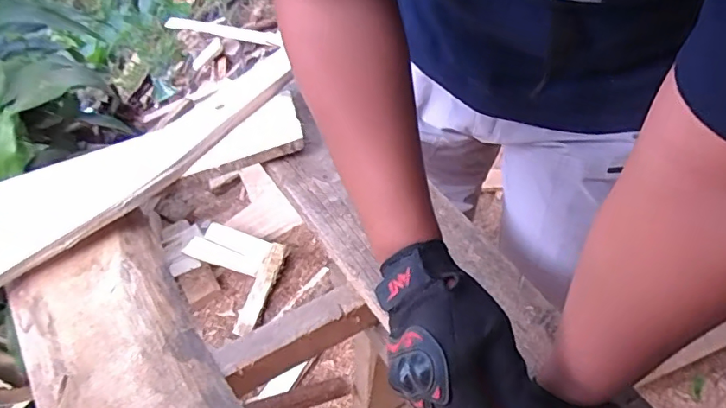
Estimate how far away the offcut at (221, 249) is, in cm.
135.7
